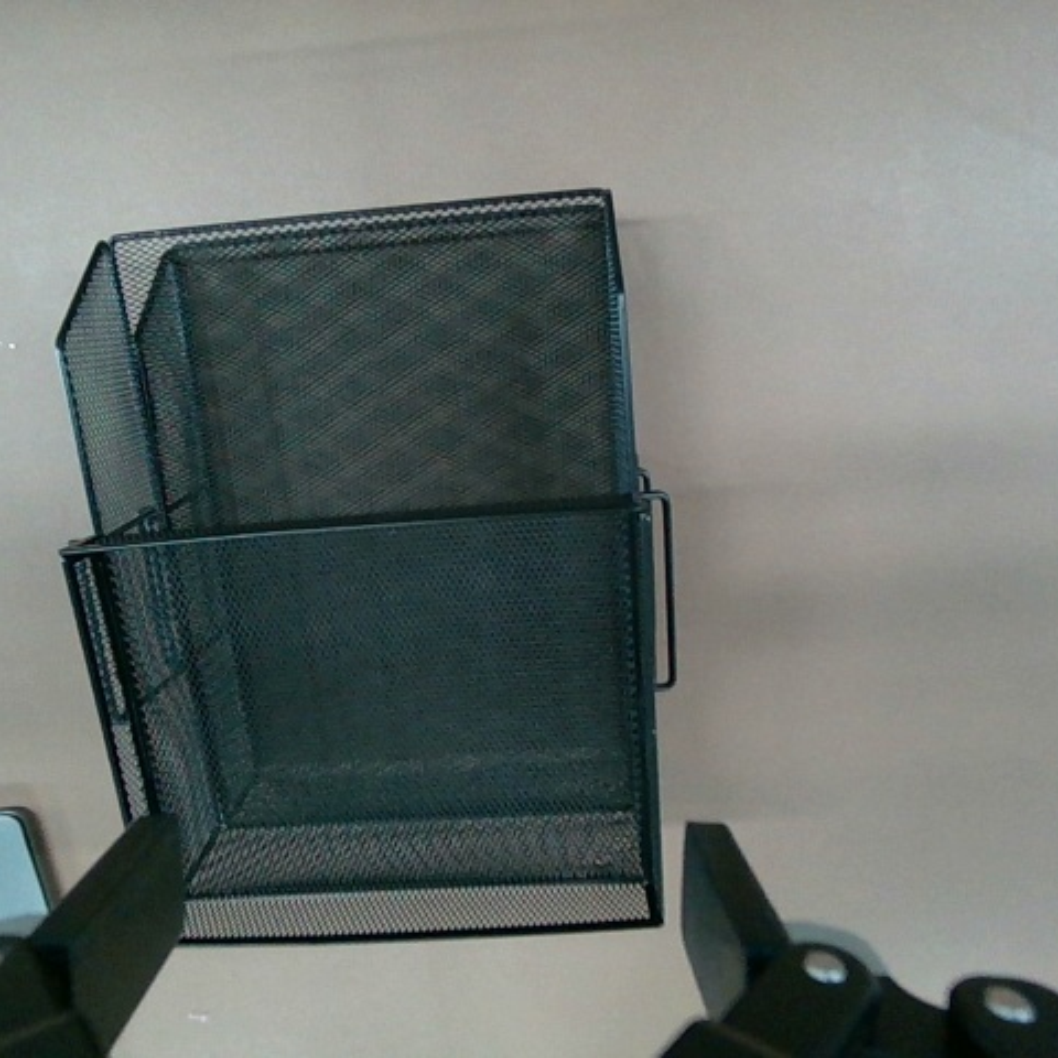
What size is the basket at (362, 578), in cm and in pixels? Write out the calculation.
Physical span: about 36.6 cm
Opposite edges: (348, 215), (385, 934)
Span in pixels = sqrt((385 - 348)^2 + (934 - 215)^2) = 720 px
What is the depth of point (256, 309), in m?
0.48
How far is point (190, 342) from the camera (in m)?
0.49
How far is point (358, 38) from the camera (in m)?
0.45
